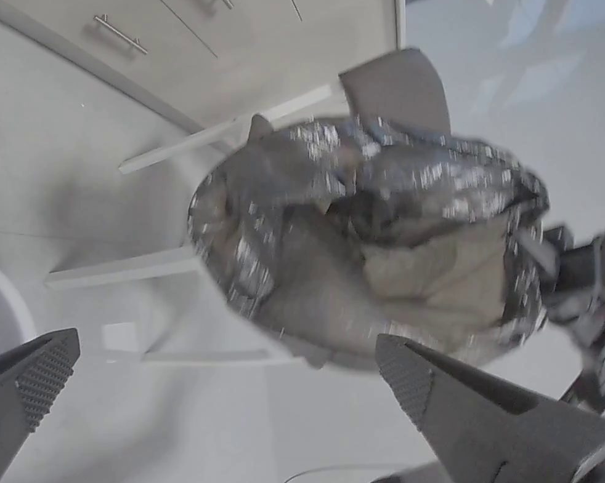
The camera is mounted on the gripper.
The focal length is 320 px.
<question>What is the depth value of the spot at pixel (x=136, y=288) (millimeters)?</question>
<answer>736 mm</answer>
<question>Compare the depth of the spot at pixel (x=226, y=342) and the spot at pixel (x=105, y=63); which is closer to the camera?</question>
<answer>the spot at pixel (x=105, y=63)</answer>
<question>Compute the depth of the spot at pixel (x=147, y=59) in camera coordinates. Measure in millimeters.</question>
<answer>593 mm</answer>
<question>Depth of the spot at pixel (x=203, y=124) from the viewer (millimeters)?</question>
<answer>974 mm</answer>
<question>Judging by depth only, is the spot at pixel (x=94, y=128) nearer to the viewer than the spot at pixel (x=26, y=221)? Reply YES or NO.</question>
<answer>NO</answer>
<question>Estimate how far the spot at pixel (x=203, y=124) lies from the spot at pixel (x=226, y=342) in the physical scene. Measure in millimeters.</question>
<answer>784 mm</answer>
